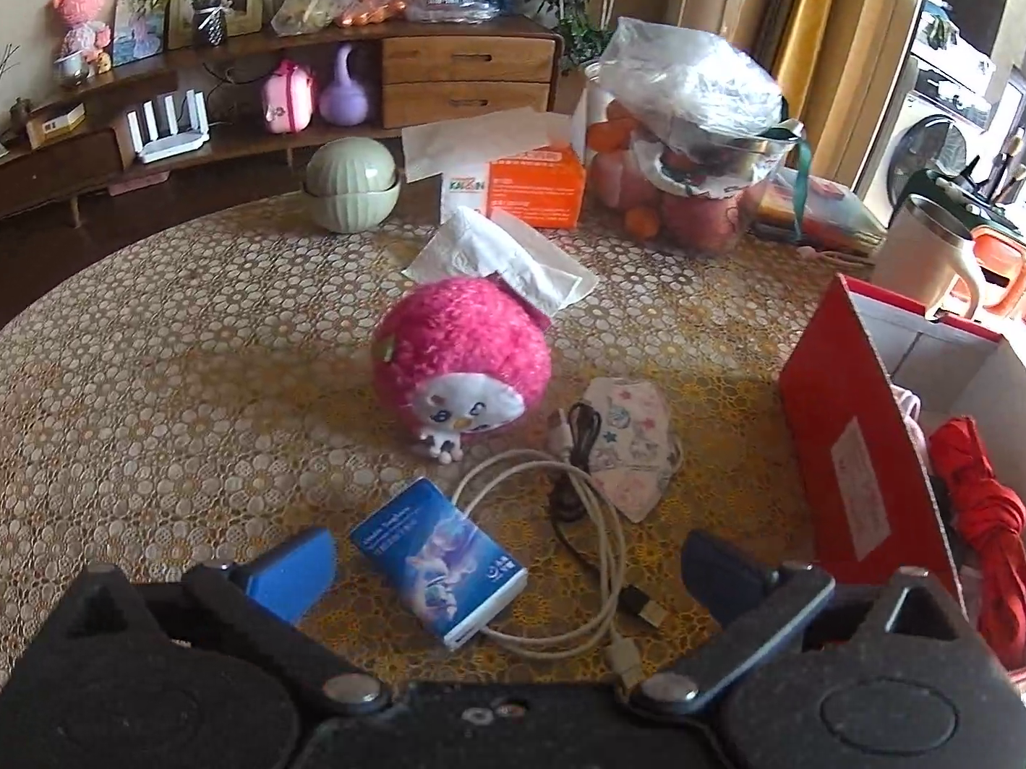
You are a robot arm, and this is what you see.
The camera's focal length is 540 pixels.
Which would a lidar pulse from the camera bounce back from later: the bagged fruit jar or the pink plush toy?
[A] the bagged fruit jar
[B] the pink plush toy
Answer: A
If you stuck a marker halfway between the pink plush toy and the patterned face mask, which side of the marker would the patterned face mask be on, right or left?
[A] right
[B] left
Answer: A
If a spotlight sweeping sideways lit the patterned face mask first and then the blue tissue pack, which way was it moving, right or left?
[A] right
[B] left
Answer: B
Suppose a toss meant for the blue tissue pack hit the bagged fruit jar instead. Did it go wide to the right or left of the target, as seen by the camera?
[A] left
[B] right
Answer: B
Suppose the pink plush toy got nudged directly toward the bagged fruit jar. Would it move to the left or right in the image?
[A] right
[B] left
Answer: A
